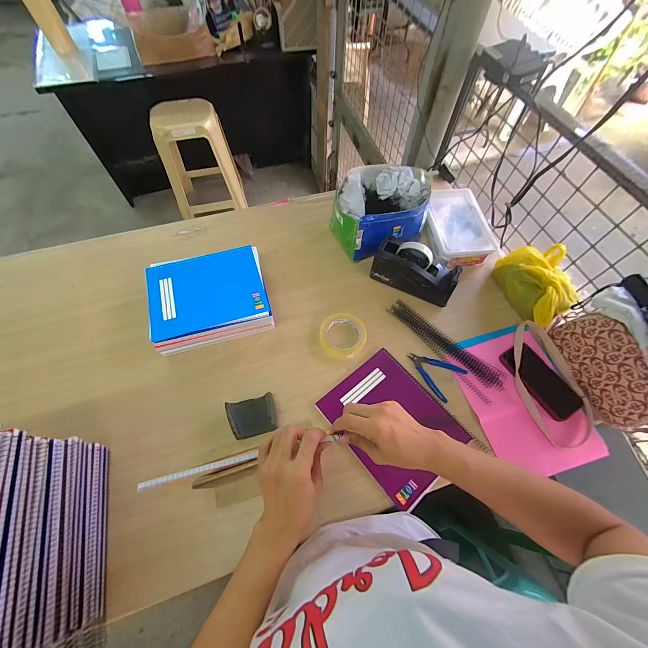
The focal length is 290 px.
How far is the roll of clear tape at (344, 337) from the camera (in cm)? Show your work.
Opposite edges: (318, 336), (367, 336)
True span: about 11.0 cm
Span in the image = 367 - 318 = 49 px
Depth = focal length * true span / span in the image = 290 * 11.0 / 49 = 65.1 cm
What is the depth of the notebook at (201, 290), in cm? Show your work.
Opposite edges: (147, 310), (264, 281)
True span: about 27.8 cm
Span in the image = sqrt((264 - 147)^2 + (310 - 281)^2) = 121 px
Depth = focal length * true span / span in the image = 290 * 27.8 / 121 = 66.6 cm
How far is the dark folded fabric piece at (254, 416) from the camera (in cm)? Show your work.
Opposite edges: (228, 422), (276, 410)
True span: about 9.4 cm
Span in the image = sqrt((276 - 228)^2 + (422 - 410)^2) = 49 px
Depth = focal length * true span / span in the image = 290 * 9.4 / 49 = 55.6 cm
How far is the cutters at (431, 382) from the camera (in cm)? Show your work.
Opposite edges: (407, 355), (467, 373)
True span: about 13.5 cm
Span in the image = sqrt((467 - 407)^2 + (373 - 355)^2) = 63 px
Depth = focal length * true span / span in the image = 290 * 13.5 / 63 = 62.1 cm
